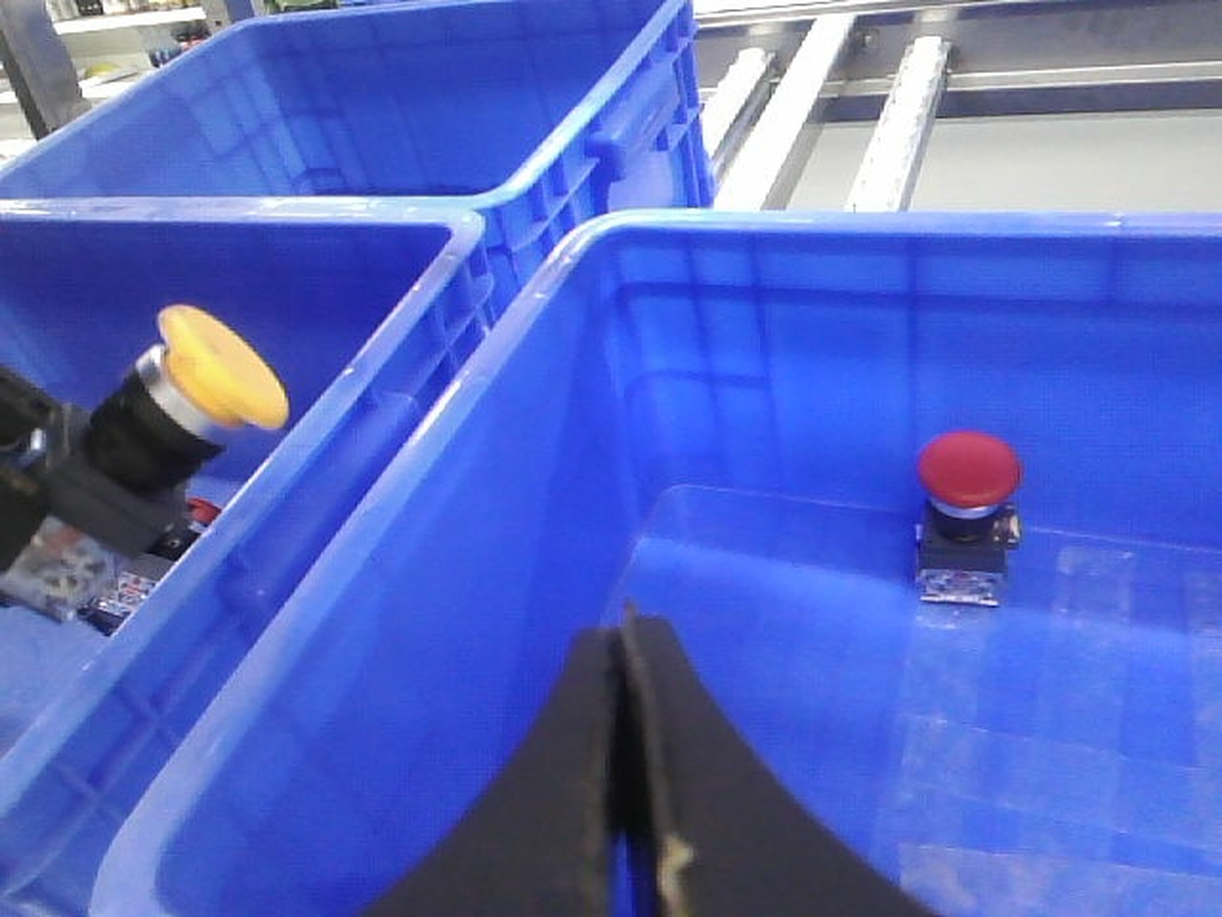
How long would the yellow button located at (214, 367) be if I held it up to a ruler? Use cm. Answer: 3.7
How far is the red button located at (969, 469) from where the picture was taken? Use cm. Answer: 37.7
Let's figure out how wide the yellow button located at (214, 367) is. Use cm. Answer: 2.1
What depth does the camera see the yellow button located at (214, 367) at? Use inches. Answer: 8.9
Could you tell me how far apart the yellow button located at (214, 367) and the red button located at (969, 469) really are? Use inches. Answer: 11.2
